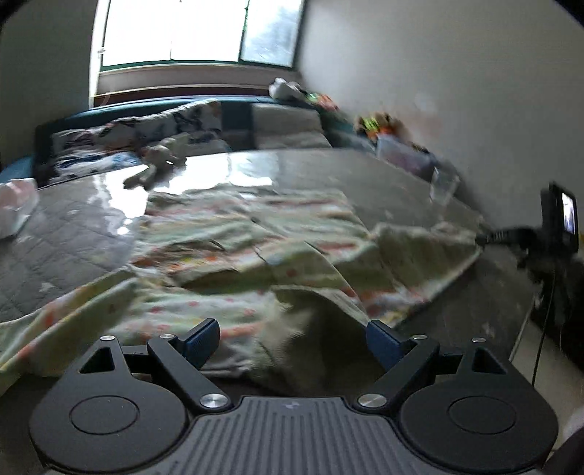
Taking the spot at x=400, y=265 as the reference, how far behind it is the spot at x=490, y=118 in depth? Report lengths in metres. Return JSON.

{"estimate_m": 0.89}

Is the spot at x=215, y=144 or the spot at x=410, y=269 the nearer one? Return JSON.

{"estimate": "spot at x=410, y=269"}

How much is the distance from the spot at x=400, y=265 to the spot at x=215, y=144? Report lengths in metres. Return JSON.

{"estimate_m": 1.62}

